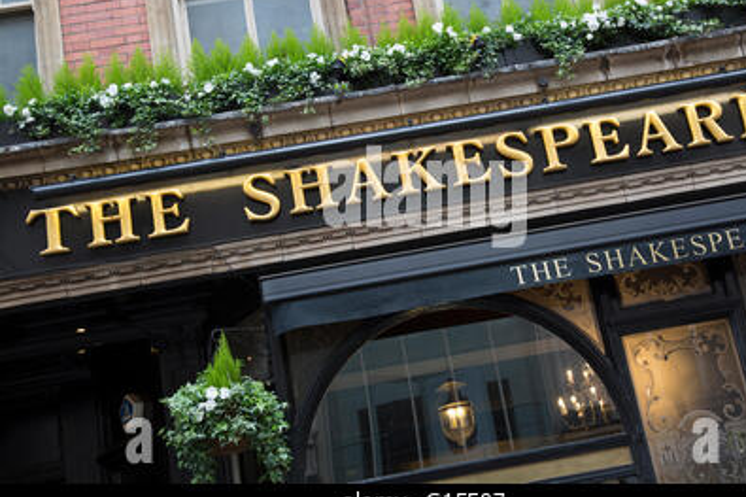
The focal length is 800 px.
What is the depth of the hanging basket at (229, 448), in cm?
568.8
